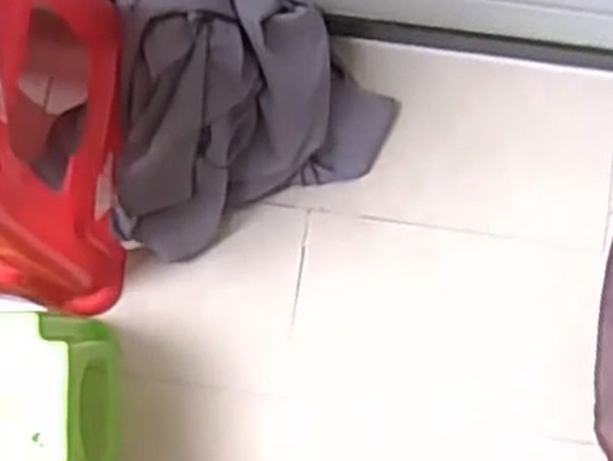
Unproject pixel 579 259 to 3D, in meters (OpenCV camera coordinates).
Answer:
(0.380, 0.041, 1.370)

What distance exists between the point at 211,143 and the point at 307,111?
137 millimetres

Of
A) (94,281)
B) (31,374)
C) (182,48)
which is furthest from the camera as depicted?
(94,281)

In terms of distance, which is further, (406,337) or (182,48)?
(406,337)

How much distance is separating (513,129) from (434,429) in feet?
1.41

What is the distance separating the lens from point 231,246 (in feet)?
4.41

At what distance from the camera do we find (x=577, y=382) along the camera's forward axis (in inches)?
52.91

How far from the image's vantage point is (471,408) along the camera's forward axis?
1.36 metres

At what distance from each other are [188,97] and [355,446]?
1.739ft

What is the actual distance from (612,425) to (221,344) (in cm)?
52.1

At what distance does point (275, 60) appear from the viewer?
1.22 metres

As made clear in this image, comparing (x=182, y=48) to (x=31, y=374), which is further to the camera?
(x=182, y=48)

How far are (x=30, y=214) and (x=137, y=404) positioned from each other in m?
0.38

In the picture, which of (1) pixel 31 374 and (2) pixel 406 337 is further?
(2) pixel 406 337

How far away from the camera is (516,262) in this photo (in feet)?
4.53

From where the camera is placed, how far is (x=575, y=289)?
137.0cm

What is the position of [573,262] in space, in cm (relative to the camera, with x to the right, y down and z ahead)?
(37.1, 4.5, 137.1)

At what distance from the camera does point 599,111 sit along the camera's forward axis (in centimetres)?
136.2

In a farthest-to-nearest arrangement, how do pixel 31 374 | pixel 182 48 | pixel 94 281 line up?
pixel 94 281, pixel 182 48, pixel 31 374

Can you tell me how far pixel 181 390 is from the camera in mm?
1340

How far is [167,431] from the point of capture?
133.9cm

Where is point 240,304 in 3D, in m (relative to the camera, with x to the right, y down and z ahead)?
(-0.092, 0.101, 1.335)

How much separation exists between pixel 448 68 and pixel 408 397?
0.46m
